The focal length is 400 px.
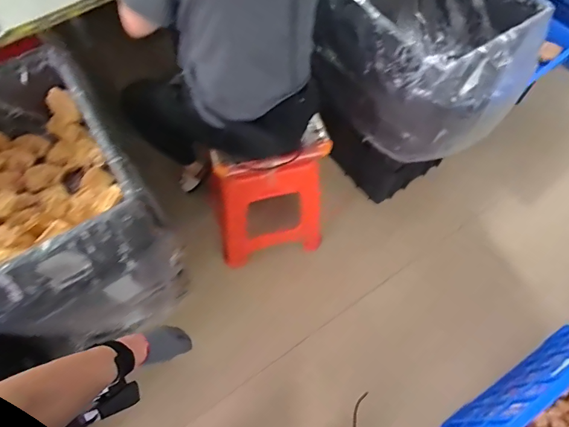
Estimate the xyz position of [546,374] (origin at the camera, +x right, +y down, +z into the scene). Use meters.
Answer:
(0.677, 0.416, 1.062)

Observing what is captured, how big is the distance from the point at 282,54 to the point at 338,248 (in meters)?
0.777

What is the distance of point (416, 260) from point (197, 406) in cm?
90.2

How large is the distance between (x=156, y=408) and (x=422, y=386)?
2.857ft

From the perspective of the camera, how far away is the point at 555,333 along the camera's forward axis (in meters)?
1.305

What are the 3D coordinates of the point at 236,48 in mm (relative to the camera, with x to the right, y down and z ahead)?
(-91, -312, 764)

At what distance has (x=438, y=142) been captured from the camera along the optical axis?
4.188ft

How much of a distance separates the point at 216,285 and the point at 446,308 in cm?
78.9

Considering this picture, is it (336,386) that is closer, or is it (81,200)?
(81,200)

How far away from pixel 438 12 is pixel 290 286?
0.993 meters

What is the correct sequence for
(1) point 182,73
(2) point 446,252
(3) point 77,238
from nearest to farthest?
(3) point 77,238 < (1) point 182,73 < (2) point 446,252

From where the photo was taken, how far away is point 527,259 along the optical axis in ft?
4.607

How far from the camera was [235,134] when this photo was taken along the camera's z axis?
0.946m

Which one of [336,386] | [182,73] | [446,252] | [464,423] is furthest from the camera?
[446,252]

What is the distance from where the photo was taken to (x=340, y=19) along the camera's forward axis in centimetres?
107.0

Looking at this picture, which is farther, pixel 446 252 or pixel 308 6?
pixel 446 252

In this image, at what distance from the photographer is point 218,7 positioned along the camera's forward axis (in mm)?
688

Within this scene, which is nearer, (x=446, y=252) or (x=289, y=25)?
(x=289, y=25)

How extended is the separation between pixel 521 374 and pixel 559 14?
1.436m

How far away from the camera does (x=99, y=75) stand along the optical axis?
43.18 inches

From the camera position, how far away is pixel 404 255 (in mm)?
1430

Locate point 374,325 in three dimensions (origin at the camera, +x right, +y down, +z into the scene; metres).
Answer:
(0.304, 0.381, 1.373)

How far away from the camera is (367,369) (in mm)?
1339
